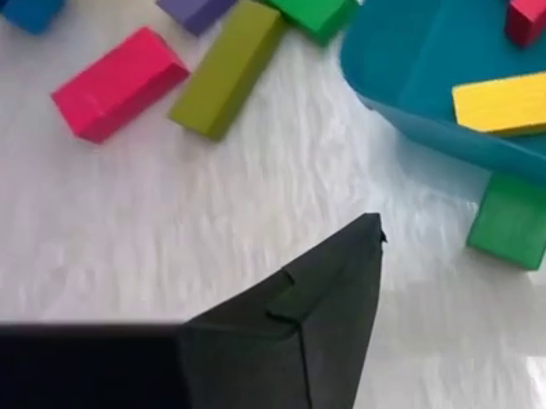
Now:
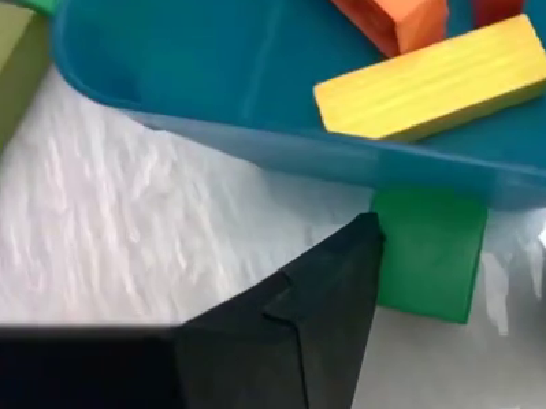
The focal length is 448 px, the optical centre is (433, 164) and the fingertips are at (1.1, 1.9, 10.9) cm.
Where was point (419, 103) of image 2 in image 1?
[522, 112]
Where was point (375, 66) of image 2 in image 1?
[498, 80]
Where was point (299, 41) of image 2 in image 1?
[446, 51]
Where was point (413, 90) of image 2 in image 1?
[521, 103]
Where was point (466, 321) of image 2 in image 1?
[537, 271]
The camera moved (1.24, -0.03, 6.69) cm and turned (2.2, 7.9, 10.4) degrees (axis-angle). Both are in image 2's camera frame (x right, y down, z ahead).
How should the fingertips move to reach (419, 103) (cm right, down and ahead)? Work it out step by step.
Same point in image 1: (522, 112)
Lens distortion: small
Corrected for the turn = (522, 112) rotated by (-2.2, -7.9, -10.4) degrees = (450, 121)
Disparity in x = 450 - 419 = 31 px
Pixels from centre = 450 - 433 = 17 px
Depth = (focal length * move right - pixels from centre * move ahead) / disparity = (448 * 1.24 - 17 * 6.69) / 31 = (555.52 - 113.73) / 31 = 441.79 / 31 = 14.3 cm
Right of the camera = (x - centre x) * depth / focal length = (419 - 433) * 14.3 / 448 = -0.4 cm
Down from the camera = (y - centre y) * depth / focal length = (103 - 164) * 14.3 / 448 = -1.9 cm
Offset = (right, down, depth) - fingertips = (-0.4, -1.9, 14.3) - (1.1, 1.9, 10.9) = (-1.5, -3.8, 3.4) cm
Between the fingers? no
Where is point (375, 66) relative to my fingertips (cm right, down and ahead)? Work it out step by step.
Same point in image 1: (498, 80)
Lens distortion: small
Corrected for the turn = (498, 80) rotated by (-2.2, -7.9, -10.4) degrees = (421, 94)
Disparity in x = 421 - 375 = 46 px
Pixels from centre = 421 - 433 = -12 px
Depth = (focal length * move right - pixels from centre * move ahead) / disparity = (448 * 1.24 - (-12) * 6.69) / 46 = (555.52 - (-80.28)) / 46 = 635.8 / 46 = 13.8 cm
Right of the camera = (x - centre x) * depth / focal length = (375 - 433) * 13.8 / 448 = -1.8 cm
Down from the camera = (y - centre y) * depth / focal length = (66 - 164) * 13.8 / 448 = -3.0 cm
Offset = (right, down, depth) - fingertips = (-1.8, -3.0, 13.8) - (1.1, 1.9, 10.9) = (-2.9, -4.9, 2.9) cm
Between the fingers? no
